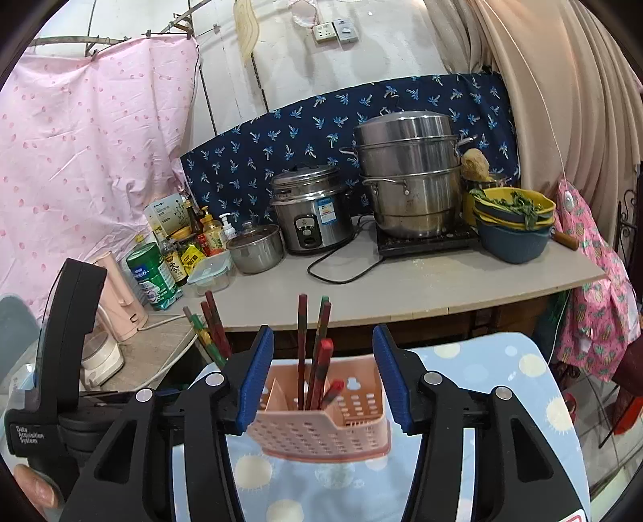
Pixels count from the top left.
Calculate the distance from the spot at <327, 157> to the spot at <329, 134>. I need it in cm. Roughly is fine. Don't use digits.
Nine centimetres

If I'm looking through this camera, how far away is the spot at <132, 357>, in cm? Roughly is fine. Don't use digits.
Forty-six centimetres

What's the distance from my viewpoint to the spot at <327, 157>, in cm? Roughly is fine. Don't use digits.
Eighty-nine centimetres

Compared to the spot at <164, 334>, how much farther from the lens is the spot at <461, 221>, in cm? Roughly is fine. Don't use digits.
Twelve centimetres

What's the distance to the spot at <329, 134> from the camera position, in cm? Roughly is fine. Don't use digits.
Eighty-four centimetres

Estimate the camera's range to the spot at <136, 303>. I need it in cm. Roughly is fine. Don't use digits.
Fifty-eight centimetres

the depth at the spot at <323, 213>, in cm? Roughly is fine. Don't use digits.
Seventy-three centimetres

